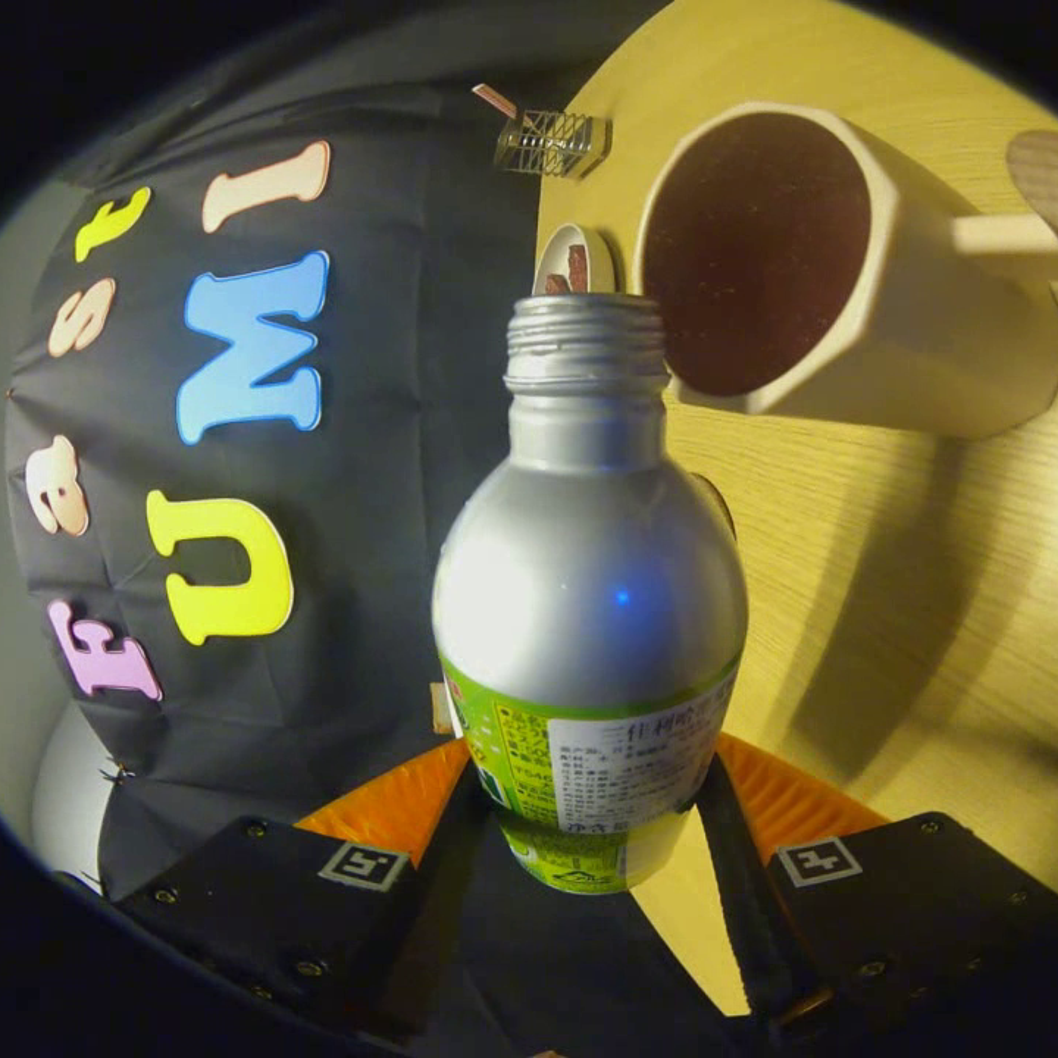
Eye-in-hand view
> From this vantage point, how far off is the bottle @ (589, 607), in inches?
2.9 in.
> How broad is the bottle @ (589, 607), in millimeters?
55 mm.
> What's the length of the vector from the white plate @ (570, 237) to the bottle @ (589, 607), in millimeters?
495 mm.
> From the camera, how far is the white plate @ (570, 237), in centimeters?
39.5 cm.
